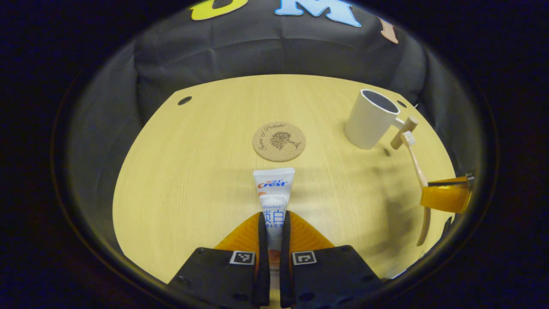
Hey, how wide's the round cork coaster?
0.097 m
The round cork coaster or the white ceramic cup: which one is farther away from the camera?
the round cork coaster
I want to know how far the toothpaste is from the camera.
0.161 m
